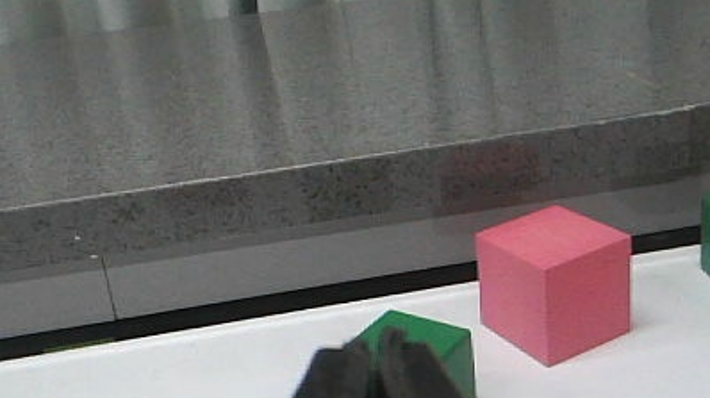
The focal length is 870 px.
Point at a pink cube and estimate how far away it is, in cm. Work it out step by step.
Position in the image: (553, 266)
Edge pixels: (480, 285), (628, 285)
Size in the image = 628 - 480 = 148 px
True size ≈ 8.1 cm
Distance from the camera = focal length × true size / size in the image = 870 × 8.1 / 148 = 47.6 cm
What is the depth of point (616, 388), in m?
0.45
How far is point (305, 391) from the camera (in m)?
0.10
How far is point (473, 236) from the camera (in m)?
0.56
